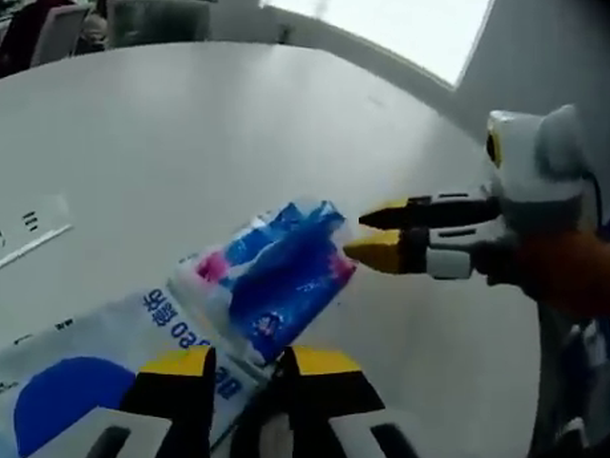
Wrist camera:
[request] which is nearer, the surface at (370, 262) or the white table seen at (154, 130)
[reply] The surface at (370, 262) is nearer.
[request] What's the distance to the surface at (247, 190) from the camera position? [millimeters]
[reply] The surface at (247, 190) sits about 307 mm away.
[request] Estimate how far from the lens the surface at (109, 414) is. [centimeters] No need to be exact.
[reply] 5 cm, roughly.
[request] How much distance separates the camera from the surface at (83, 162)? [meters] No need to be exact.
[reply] 0.24 m.
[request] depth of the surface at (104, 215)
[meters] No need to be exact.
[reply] The depth is 0.22 m.
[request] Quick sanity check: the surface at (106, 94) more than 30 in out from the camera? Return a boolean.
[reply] False
